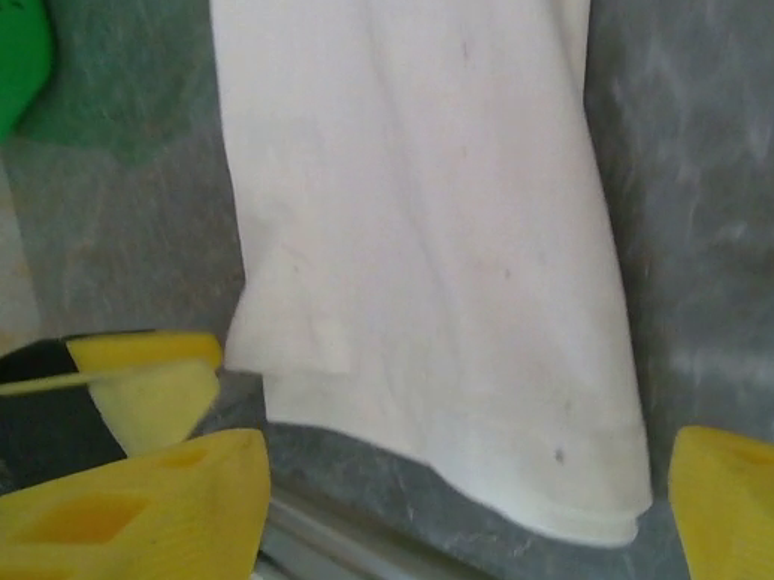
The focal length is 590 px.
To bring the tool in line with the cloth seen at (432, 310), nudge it left.
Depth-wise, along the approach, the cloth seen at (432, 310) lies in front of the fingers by 92 mm.
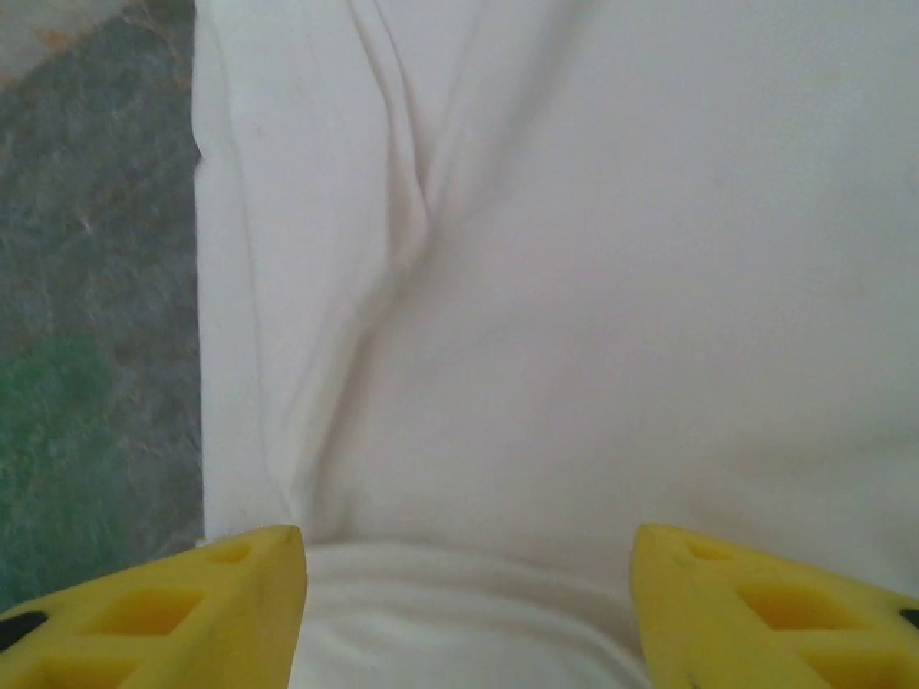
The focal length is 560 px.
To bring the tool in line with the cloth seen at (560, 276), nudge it right.
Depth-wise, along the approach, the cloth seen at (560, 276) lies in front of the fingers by 67 mm.
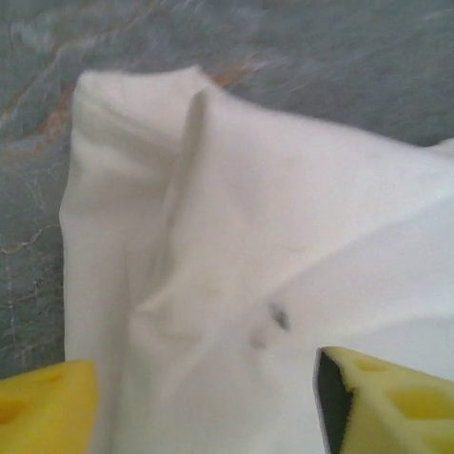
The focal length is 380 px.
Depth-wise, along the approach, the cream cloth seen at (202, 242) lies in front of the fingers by 50 mm.
